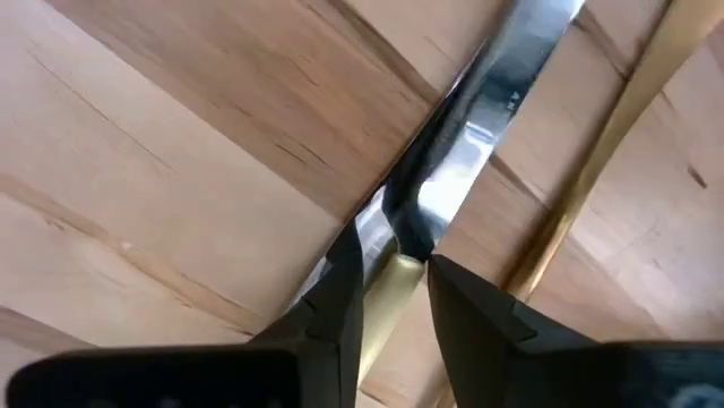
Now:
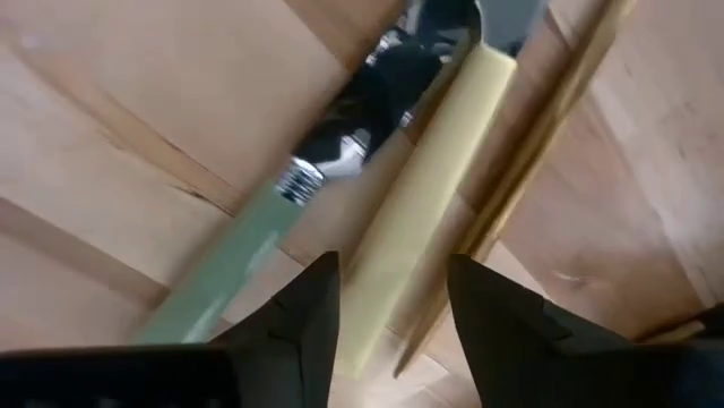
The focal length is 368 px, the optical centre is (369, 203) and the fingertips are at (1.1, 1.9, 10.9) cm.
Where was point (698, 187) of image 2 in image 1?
[678, 288]
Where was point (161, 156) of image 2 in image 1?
[216, 307]
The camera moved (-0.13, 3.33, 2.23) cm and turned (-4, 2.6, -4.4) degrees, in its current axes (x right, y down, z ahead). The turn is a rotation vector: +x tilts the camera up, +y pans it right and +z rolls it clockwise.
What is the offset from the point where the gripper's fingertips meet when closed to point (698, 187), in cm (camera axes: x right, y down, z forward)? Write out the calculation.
Match in image 1: (678, 288)
Lens distortion: small
Corrected for the turn = (678, 288) rotated by (4, -2.6, 4.4) degrees = (640, 280)
Shift in y = 280 − 187 = 93 px
Pixels from centre = 280 − 203 = 77 px
Depth = (focal length × move down − pixels from centre × move ahead) / shift = (368 × 3.33 − 77 × 2.23) / 93 = (1225.44 − 171.71) / 93 = 1053.73 / 93 = 11.3 cm
Right of the camera = (x − centre x) × depth / focal length = (698 − 369) × 11.3 / 368 = 10.1 cm
Down from the camera = (y − centre y) × depth / focal length = (187 − 203) × 11.3 / 368 = -0.5 cm
Offset = (right, down, depth) − fingertips = (10.1, -0.5, 11.3) − (1.1, 1.9, 10.9) = (9.0, -2.4, 0.4) cm
Would closing now pinch that exact spot? no
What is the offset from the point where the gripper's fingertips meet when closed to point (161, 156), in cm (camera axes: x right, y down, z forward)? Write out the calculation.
Match in image 1: (216, 307)
Lens distortion: small
Corrected for the turn = (216, 307) rotated by (4, -2.6, 4.4) degrees = (192, 269)
Shift in y = 269 − 156 = 113 px
Pixels from centre = 269 − 203 = 66 px
Depth = (focal length × move down − pixels from centre × move ahead) / shift = (368 × 3.33 − 66 × 2.23) / 113 = (1225.44 − 147.18) / 113 = 1078.26 / 113 = 9.5 cm
Right of the camera = (x − centre x) × depth / focal length = (161 − 369) × 9.5 / 368 = -5.4 cm
Down from the camera = (y − centre y) × depth / focal length = (156 − 203) × 9.5 / 368 = -1.2 cm
Offset = (right, down, depth) − fingertips = (-5.4, -1.2, 9.5) − (1.1, 1.9, 10.9) = (-6.5, -3.1, -1.4) cm
Would closing now pinch that exact spot? no
